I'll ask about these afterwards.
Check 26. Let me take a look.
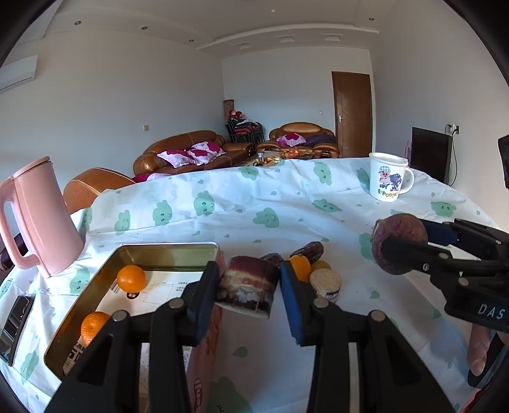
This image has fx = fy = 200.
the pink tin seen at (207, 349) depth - 12 centimetres
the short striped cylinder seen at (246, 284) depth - 10 centimetres
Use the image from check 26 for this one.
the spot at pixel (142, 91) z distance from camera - 217 centimetres
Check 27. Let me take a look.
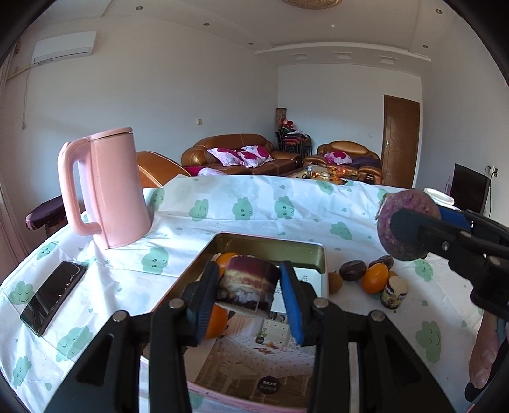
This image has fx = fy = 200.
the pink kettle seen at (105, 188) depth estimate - 27 centimetres
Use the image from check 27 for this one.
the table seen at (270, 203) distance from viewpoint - 44 centimetres
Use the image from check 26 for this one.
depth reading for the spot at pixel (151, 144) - 258 centimetres
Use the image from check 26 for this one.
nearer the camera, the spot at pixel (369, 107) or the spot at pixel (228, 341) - the spot at pixel (228, 341)
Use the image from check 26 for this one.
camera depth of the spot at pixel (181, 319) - 7 centimetres
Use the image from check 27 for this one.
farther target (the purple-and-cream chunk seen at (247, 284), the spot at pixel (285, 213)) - the spot at pixel (285, 213)
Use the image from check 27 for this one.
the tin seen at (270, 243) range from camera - 26 centimetres
